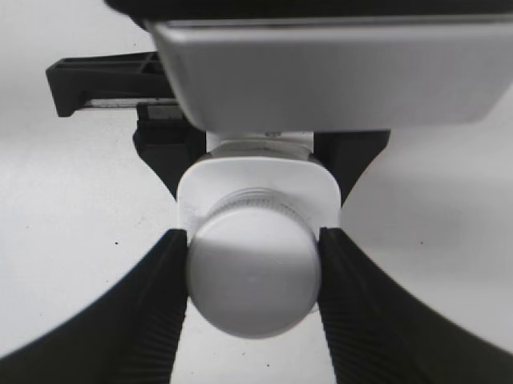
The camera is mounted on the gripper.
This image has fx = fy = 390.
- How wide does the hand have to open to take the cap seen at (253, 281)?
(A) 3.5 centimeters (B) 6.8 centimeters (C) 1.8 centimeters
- (A)
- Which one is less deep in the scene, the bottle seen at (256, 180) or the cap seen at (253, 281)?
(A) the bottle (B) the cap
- (B)
